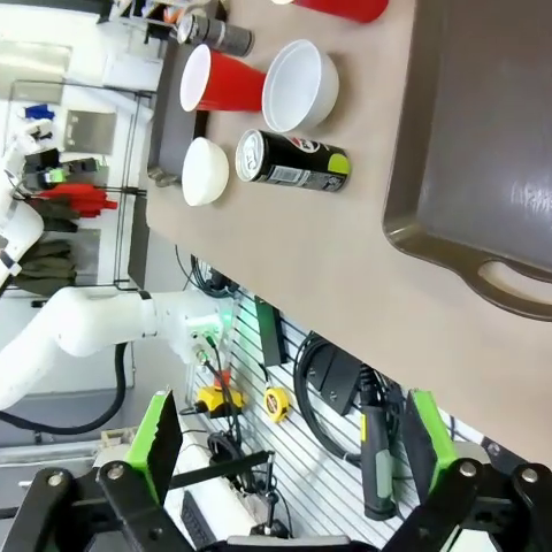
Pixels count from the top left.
**How wide does the can at column 270, row 158 measure? (in centimeters)**
about 5.0 centimetres

**How far away does the tray at column 521, row 169 sit from the point where this was shot? (in centimeters)**
about 27.5 centimetres

**Quick check: how far is the can at column 270, row 158 from the tray at column 521, row 169? (in centimeters)**
about 22.2 centimetres

